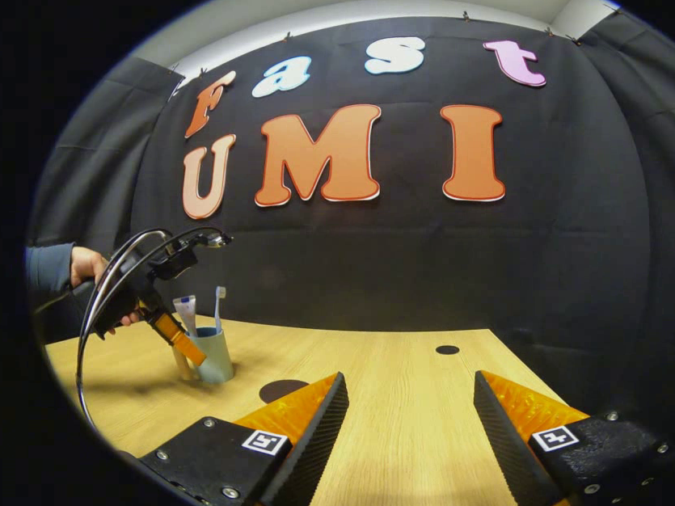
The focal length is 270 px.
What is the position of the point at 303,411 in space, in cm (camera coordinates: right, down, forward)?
(-2.2, 8.4, 10.2)

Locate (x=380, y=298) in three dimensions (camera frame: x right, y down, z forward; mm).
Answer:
(107, 132, 643)

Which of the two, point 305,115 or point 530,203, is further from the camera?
point 305,115

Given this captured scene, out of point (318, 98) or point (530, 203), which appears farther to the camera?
point (318, 98)

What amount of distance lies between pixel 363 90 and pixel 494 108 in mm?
367

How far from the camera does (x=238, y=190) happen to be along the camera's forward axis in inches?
29.06

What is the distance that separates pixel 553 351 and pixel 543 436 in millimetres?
725

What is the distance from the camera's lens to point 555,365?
477 millimetres

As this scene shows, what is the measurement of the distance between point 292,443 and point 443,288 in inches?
23.15

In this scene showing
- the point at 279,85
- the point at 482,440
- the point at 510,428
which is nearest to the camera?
the point at 510,428

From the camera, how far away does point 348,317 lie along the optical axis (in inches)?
26.57

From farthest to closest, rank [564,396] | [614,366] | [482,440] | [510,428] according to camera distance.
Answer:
[564,396] → [614,366] → [482,440] → [510,428]

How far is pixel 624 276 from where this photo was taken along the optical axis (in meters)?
0.363

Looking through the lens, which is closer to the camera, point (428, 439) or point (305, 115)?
point (428, 439)

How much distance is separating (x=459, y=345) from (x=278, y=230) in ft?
1.861

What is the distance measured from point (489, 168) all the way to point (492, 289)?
350mm

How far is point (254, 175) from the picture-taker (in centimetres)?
71.7

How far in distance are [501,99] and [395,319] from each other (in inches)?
29.68

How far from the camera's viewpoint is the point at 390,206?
1.992 ft

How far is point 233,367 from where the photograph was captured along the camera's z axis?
448mm

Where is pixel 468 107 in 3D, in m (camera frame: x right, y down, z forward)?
(0.310, -0.446, 0.519)

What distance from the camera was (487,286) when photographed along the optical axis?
0.554 meters

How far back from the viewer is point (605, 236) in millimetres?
401
